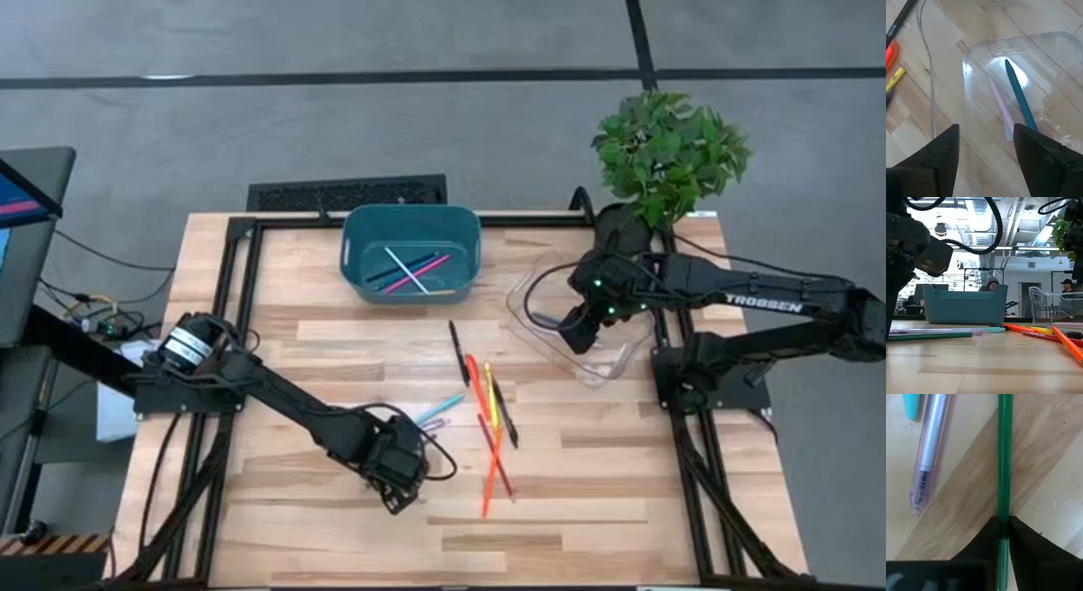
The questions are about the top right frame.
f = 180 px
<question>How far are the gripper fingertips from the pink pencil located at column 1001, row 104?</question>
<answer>about 12.0 centimetres</answer>
